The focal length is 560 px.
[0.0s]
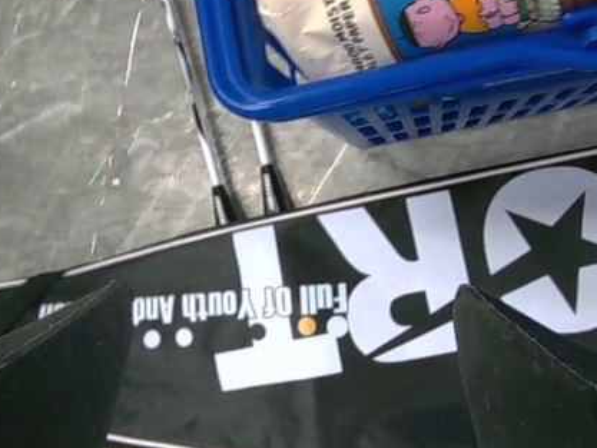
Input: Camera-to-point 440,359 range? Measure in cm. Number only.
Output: 34.7
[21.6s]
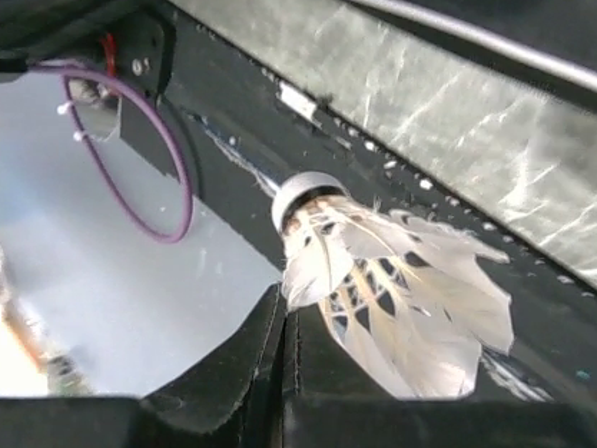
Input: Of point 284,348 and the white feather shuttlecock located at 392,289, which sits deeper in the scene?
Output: white feather shuttlecock located at 392,289
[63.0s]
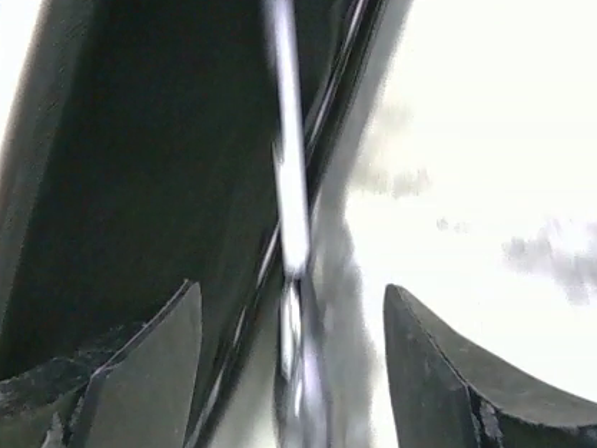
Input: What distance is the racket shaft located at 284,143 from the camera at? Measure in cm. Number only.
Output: 17.1
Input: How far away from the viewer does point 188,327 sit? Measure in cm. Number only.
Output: 13.4
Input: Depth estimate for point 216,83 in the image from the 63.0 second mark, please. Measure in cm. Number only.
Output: 17.6
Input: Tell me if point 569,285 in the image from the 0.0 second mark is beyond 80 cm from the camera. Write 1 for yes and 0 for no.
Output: 0
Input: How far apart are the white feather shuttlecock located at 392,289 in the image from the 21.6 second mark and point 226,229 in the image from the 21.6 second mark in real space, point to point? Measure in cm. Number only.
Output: 27.3
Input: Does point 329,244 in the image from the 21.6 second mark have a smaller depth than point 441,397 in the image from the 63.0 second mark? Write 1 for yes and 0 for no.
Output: 0
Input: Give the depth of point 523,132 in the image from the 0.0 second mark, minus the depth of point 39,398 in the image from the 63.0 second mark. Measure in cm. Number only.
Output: 30.4
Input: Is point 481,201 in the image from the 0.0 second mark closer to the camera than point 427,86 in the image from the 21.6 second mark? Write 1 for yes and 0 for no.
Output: 0
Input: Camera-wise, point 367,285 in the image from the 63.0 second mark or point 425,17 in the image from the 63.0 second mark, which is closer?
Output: point 425,17 in the image from the 63.0 second mark
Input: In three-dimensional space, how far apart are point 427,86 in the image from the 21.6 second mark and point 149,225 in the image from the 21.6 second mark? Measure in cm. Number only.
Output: 29.1
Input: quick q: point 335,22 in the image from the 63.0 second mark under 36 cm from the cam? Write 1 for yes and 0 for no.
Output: 1
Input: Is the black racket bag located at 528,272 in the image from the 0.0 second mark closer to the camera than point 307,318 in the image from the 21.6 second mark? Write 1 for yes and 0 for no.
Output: 0
